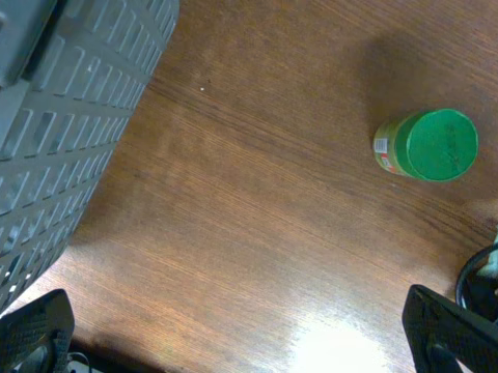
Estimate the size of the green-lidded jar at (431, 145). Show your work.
Actual size: about 9.7 cm
Opposite edges: (374, 145), (477, 145)
Size in pixels = 477 - 374 = 103 px
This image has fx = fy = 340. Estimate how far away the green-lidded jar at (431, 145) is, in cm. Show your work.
Depth = focal length * actual size / size in pixels = 340 * 9.7 / 103 = 32.0 cm
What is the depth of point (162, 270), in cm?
41.0
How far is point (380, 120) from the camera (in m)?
0.38
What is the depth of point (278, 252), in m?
0.40
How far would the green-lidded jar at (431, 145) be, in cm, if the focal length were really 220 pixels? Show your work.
Depth = focal length * actual size / size in pixels = 220 * 9.7 / 103 = 20.7 cm
